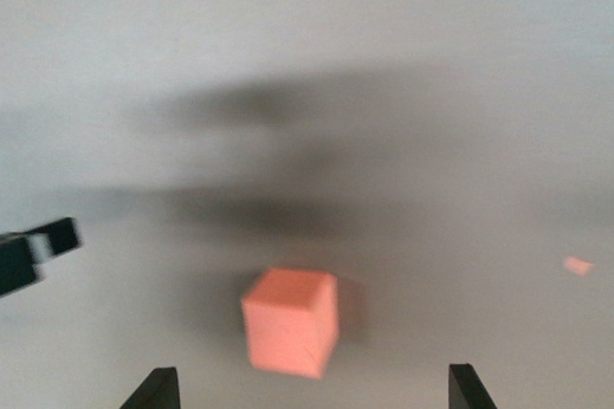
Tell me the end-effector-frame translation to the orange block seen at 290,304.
Left by 1.1 in, down by 1.4 in and forward by 7.1 in.
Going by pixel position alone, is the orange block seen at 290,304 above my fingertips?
Yes.
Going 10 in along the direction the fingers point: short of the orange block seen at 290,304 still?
No.
